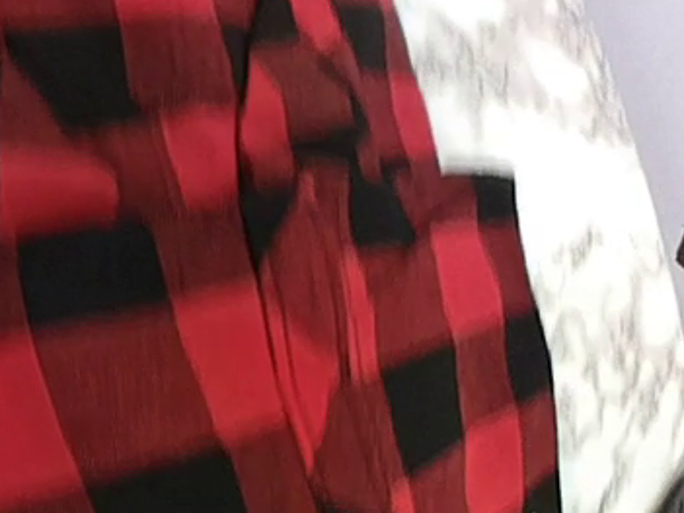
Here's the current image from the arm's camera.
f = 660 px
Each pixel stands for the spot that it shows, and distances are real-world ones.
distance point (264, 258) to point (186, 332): 0.03 m.
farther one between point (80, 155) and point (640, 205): Point (640, 205).
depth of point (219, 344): 0.17 m.
